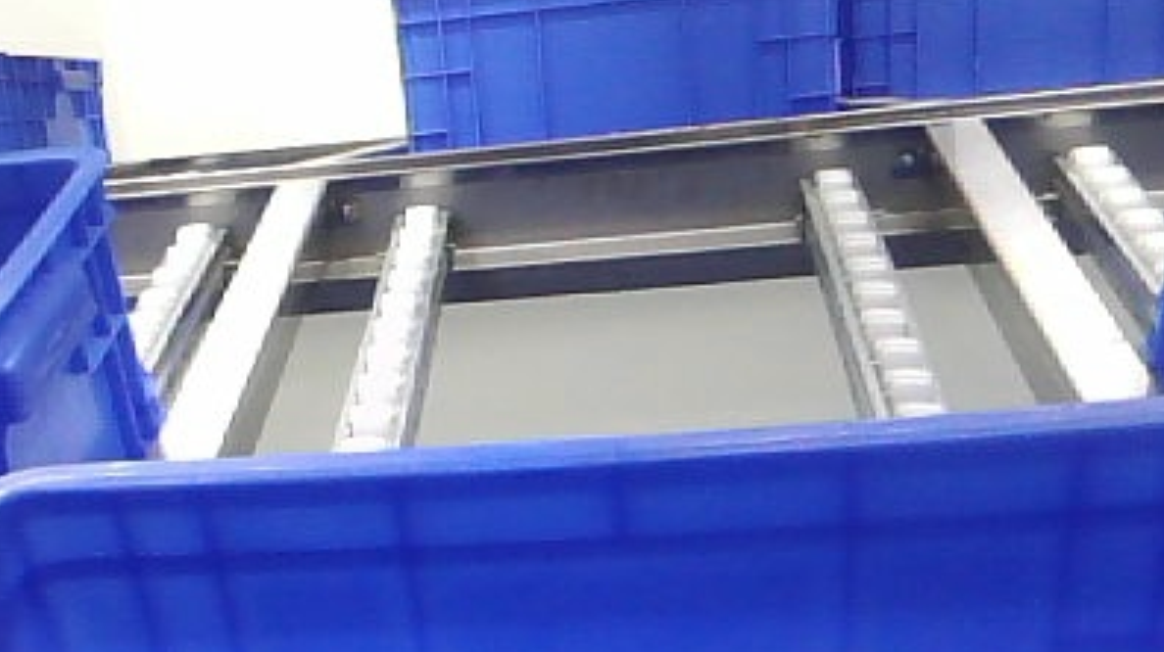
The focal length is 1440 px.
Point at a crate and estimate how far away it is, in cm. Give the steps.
Location: (712, 36)
Opposite edges: (402, 75), (832, 26)
Size in the image = √((832 − 402)² + (75 − 26)²) = 433 px
Physical size ≈ 39.1 cm
Depth = focal length × physical size / size in the image = 1440 × 39.1 / 433 = 130.0 cm
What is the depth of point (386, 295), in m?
0.949
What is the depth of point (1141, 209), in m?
0.886
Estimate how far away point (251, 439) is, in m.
0.827
